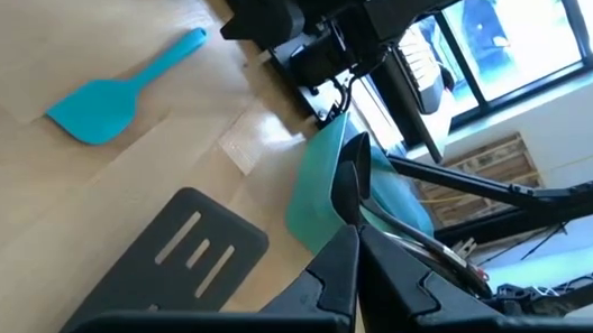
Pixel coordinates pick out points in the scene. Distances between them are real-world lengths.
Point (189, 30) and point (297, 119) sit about 0.180 m from each other.
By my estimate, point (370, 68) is 0.478 m from the camera.
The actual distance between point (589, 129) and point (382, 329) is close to 3.555 m.
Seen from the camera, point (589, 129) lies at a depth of 2.743 m.
